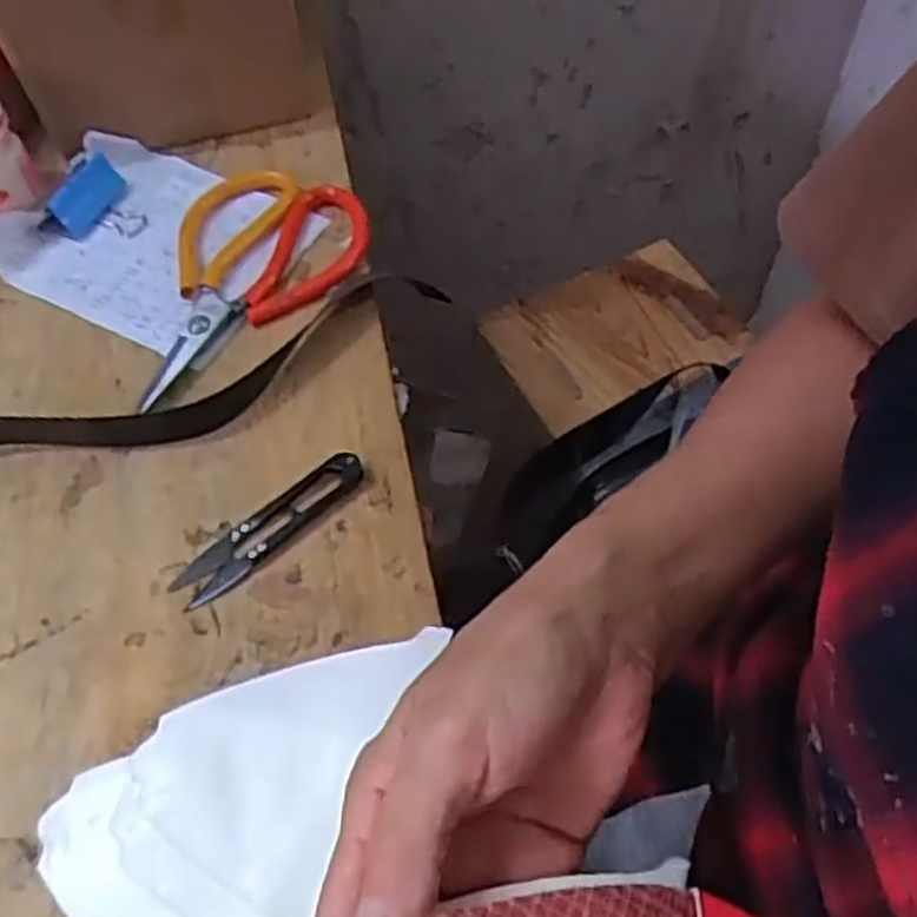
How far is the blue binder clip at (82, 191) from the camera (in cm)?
55.0
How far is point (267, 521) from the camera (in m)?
0.43
